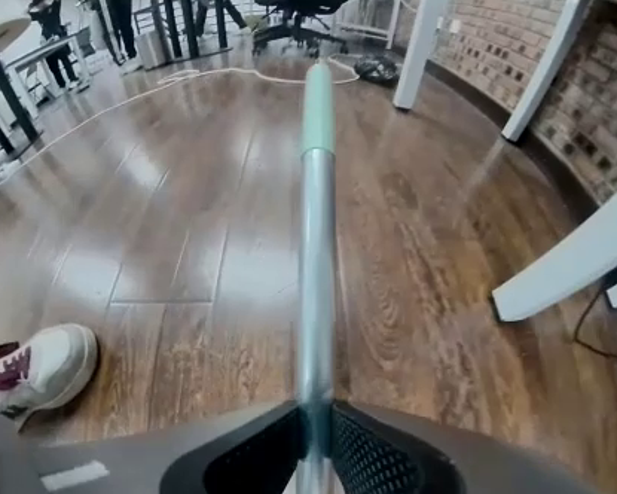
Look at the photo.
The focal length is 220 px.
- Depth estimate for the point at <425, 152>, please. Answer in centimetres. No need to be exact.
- 52 cm.
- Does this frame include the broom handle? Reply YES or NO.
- YES.
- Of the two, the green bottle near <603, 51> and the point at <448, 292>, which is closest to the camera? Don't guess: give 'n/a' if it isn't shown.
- n/a
